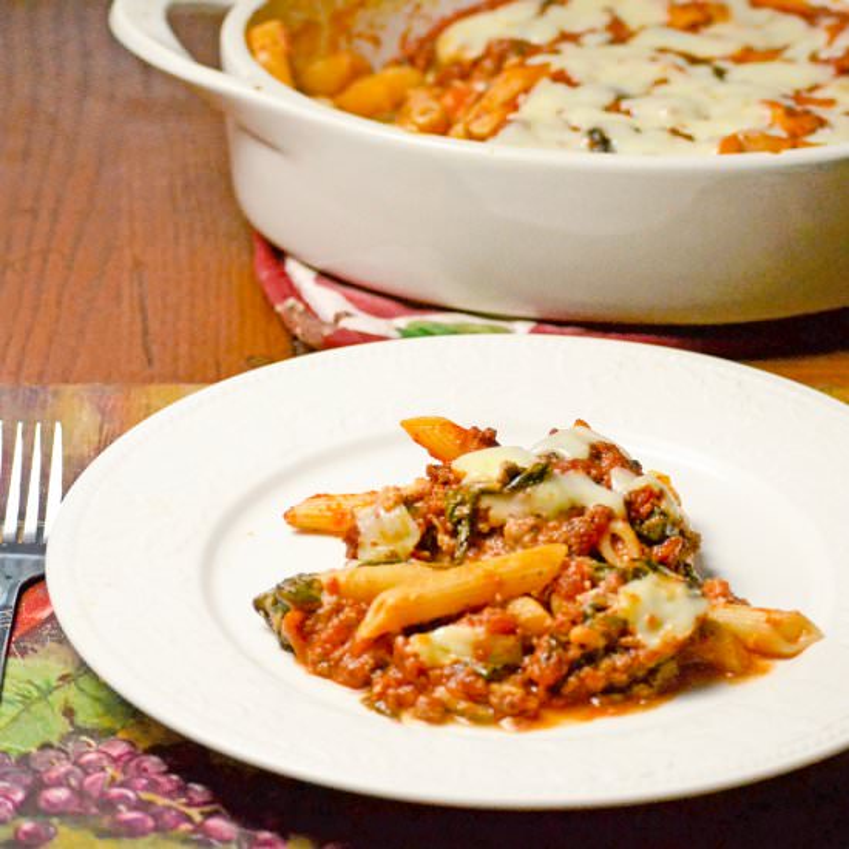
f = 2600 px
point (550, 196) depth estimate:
87.9 cm
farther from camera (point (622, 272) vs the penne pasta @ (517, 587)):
Point (622, 272)
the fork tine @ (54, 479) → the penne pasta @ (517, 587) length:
18.3 cm
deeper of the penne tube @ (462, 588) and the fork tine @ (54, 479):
The fork tine
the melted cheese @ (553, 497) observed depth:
69.6 cm
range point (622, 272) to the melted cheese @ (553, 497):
21.9 cm
